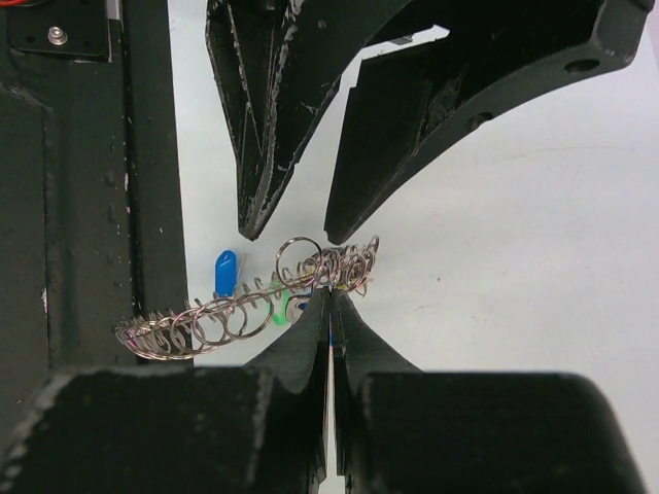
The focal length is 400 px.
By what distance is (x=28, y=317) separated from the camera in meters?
0.298

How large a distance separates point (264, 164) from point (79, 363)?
26.8 cm

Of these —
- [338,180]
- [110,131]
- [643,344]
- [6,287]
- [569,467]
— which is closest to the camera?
[569,467]

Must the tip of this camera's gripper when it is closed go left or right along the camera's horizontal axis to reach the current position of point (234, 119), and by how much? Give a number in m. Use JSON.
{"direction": "left", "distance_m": 0.034}

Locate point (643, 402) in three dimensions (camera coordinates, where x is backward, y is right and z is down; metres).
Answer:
(-0.480, 0.372, 0.184)

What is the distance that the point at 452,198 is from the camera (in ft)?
1.462

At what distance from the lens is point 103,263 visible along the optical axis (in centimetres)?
32.1

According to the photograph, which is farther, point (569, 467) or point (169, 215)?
point (169, 215)

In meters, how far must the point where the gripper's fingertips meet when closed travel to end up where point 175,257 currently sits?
0.237

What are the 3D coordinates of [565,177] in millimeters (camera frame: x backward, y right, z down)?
(-506, 294, -92)

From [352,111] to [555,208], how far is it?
0.428 m

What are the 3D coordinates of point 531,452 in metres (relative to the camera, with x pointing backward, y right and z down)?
(-0.030, 0.015, 0.015)

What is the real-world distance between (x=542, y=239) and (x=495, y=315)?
118mm

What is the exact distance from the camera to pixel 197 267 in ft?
1.141

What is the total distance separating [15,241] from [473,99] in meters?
0.340

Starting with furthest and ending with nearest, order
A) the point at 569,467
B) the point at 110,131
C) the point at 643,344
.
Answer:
the point at 643,344 → the point at 110,131 → the point at 569,467

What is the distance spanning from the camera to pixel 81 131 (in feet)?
1.088

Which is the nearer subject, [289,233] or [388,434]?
[388,434]

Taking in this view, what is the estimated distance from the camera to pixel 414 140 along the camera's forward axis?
0.136 meters

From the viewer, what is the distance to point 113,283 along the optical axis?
0.321m

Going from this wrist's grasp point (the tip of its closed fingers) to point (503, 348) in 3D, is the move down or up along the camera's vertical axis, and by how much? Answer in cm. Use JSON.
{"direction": "down", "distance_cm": 8.9}

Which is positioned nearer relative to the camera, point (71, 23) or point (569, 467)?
point (569, 467)

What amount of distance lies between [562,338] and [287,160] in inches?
17.79

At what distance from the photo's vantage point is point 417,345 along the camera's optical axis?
40.1cm

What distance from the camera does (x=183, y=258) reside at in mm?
346

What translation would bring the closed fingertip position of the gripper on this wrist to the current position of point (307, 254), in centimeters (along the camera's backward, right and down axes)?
(-23.1, -2.4, -1.3)

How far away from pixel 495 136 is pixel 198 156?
13.46 inches
